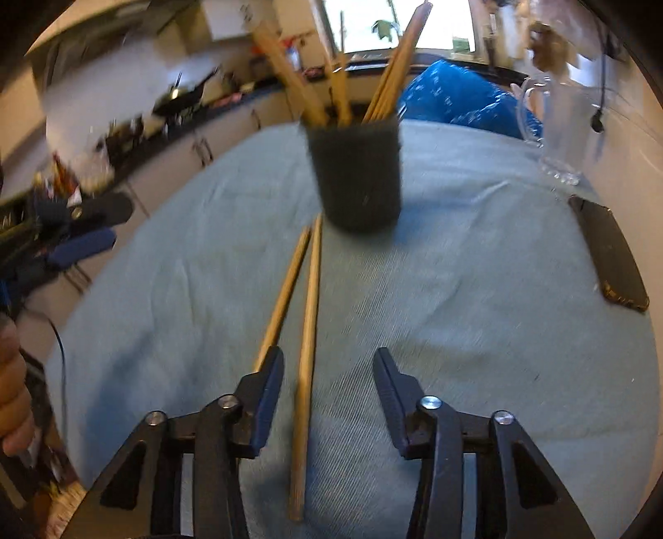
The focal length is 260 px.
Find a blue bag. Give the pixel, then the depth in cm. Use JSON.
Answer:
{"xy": [464, 100], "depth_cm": 48.2}

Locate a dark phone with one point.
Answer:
[609,253]

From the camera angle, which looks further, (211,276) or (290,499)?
(211,276)

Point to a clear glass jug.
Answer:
[560, 125]

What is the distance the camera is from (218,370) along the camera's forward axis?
0.16m

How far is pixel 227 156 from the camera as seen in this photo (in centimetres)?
45.4

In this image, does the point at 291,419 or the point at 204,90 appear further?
the point at 204,90

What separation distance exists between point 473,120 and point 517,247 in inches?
15.60

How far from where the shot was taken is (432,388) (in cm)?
12.5

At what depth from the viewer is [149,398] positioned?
149 millimetres

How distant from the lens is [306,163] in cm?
33.1

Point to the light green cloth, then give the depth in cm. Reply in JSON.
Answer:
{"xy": [456, 290], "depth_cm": 16.0}

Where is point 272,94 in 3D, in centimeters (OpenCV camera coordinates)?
(-32.4, -116.2, 119.0)

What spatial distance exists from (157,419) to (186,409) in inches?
3.82

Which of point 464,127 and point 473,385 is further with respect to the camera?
point 464,127

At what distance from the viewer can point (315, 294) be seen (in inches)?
7.02

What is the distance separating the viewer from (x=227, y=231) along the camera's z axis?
26.0 cm

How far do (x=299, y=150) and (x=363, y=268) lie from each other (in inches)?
11.27

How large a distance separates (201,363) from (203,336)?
23mm

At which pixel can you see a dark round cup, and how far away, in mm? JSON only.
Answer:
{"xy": [356, 178], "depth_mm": 172}

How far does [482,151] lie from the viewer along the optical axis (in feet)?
0.94

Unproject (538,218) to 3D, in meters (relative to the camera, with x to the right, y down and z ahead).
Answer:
(0.216, -0.070, 0.185)
